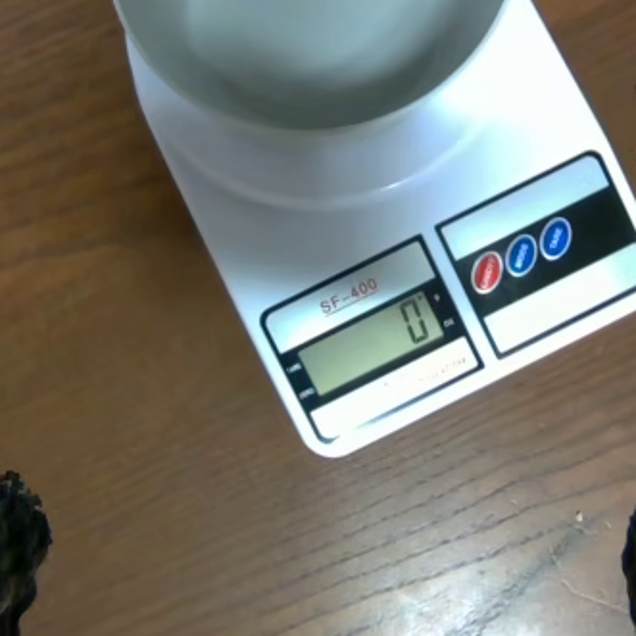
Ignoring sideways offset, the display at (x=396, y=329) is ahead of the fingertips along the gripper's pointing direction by 13 cm.
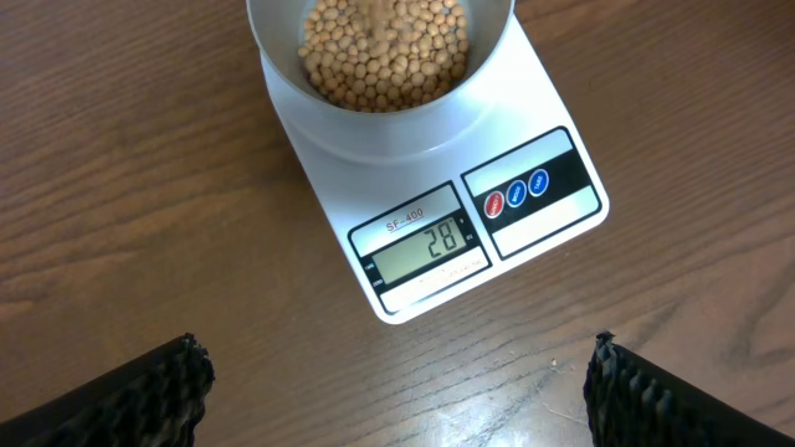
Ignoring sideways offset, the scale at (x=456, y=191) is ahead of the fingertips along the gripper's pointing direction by 15 cm.
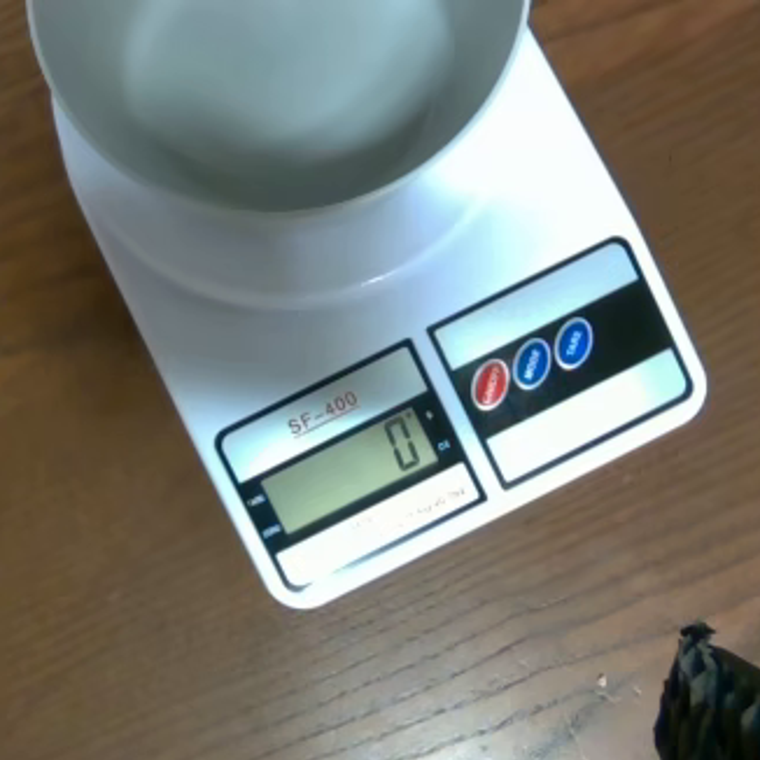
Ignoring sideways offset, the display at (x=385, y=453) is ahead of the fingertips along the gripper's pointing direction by 13 cm.
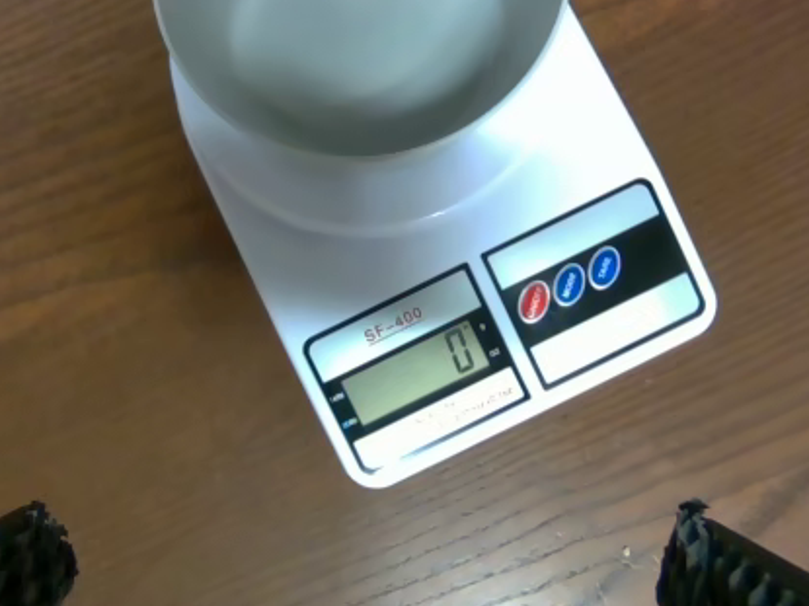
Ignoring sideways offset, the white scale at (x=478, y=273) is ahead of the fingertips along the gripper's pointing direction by 15 cm.
